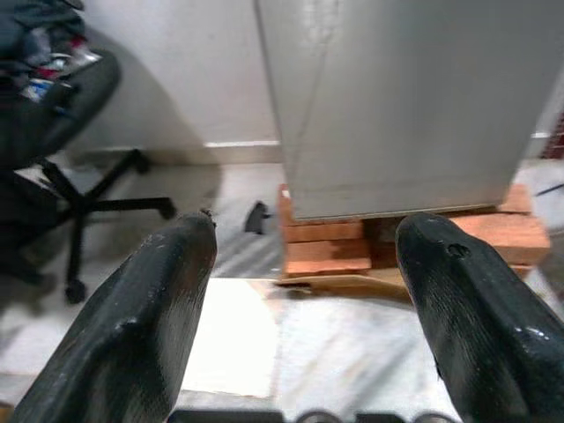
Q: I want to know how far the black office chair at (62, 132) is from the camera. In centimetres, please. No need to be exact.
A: 81 centimetres or so.
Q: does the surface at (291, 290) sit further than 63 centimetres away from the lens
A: yes
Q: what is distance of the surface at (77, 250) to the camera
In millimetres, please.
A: That's 1054 millimetres.
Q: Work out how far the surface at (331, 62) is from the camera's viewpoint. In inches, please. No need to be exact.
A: That's 21 inches.
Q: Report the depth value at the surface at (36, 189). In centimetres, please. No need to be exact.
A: Approximately 81 centimetres.
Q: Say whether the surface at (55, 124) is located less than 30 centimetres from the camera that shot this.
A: no
